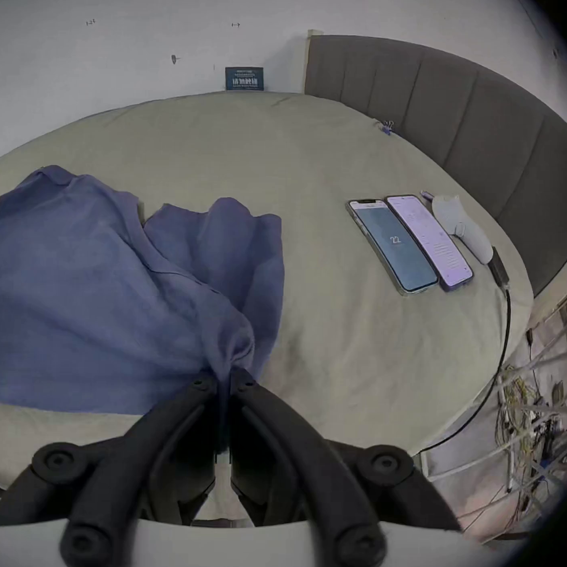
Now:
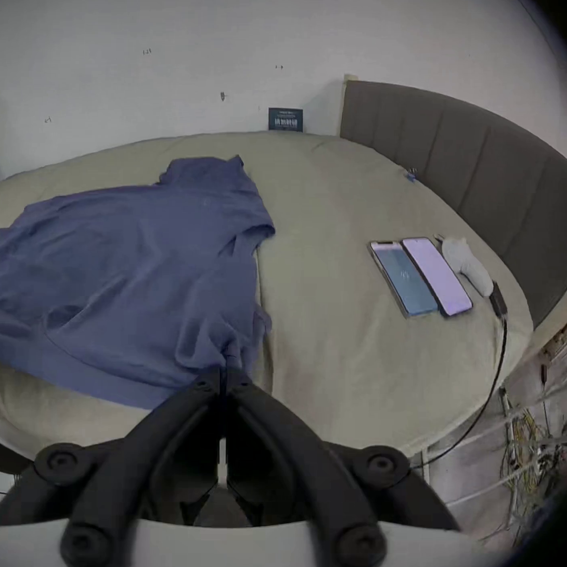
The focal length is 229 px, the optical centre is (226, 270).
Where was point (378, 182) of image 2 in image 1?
[351, 136]
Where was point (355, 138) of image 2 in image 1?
[321, 94]
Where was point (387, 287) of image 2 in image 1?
[375, 256]
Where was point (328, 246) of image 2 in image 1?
[299, 209]
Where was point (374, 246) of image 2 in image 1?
[355, 206]
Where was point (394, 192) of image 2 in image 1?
[370, 146]
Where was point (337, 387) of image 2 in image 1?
[324, 398]
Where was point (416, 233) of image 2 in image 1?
[401, 190]
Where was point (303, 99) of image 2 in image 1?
[262, 57]
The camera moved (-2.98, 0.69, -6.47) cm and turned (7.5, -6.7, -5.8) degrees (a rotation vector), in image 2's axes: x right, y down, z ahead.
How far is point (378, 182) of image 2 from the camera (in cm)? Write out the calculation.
In image 1: (351, 136)
Lens distortion: too large to triangulate
Depth ≈ 45.7 cm
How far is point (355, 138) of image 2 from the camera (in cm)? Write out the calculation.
In image 1: (321, 94)
Lens distortion: too large to triangulate
Depth ≈ 76.2 cm
